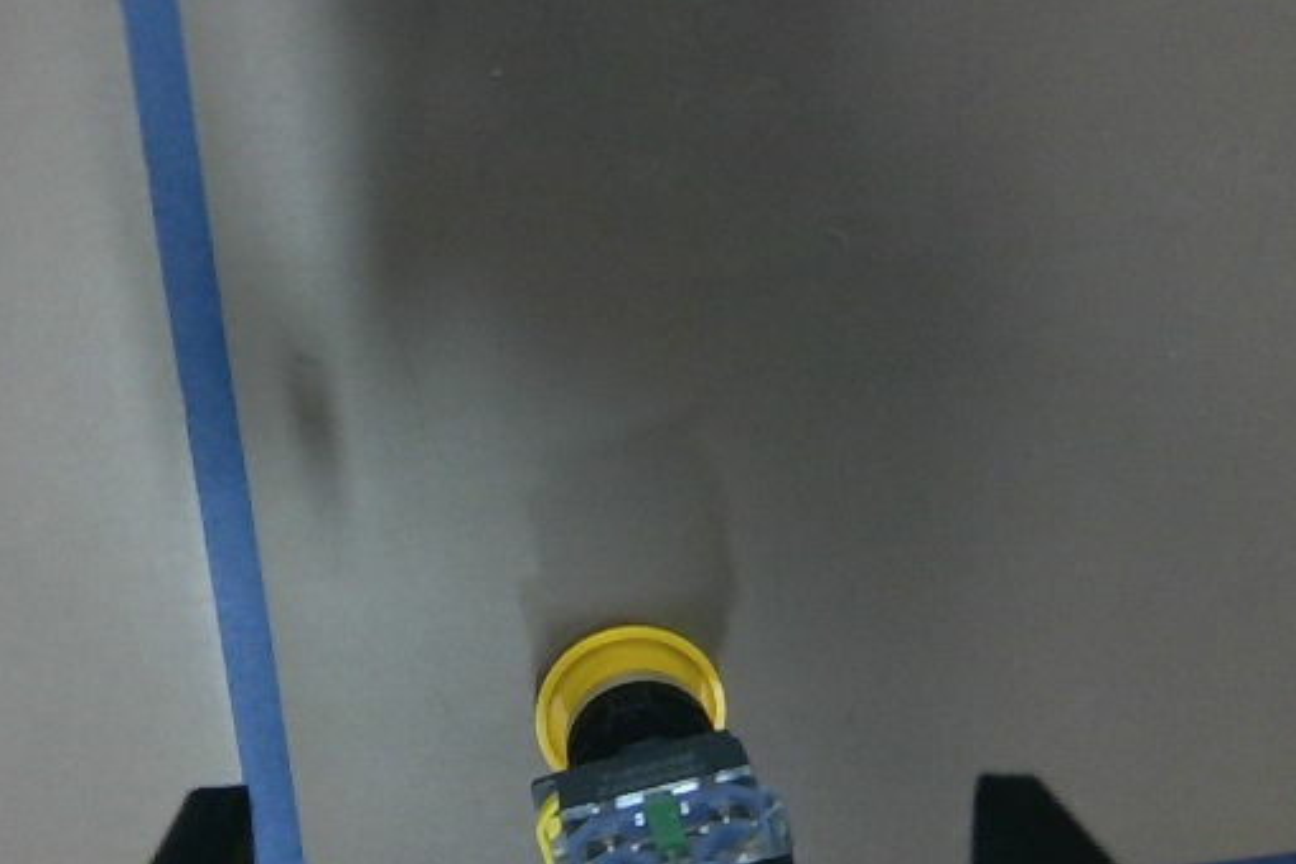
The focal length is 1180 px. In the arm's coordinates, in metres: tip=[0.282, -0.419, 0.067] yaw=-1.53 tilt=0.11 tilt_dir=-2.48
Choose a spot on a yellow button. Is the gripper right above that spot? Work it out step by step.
Yellow button: at (656, 811)
Spot straight below the gripper: (552, 589)
Offset right in the picture ≈ 0.010 m
Offset up in the picture ≈ -0.013 m
Picture right, in the arm's axes = (cos(yaw), sin(yaw)) = (cos(-1.53), sin(-1.53)) = (0.041, -0.999)
Picture up, in the arm's axes = (-sin(yaw), cos(yaw)) = (0.999, 0.041)
Move = offset right * picture right + offset up * picture up = 0.010 * (0.041, -0.999) + (-0.013) * (0.999, 0.041) = (-0.013, -0.011) m
Goal = tip + move = (0.282, -0.419) + (-0.013, -0.011) = (0.269, -0.430) m
Distance to move = sqrt((-0.013)^2 + (-0.011)^2) = 0.017 m
Lined up (within 0.02 m)? 0.017 < 0.02, so yes
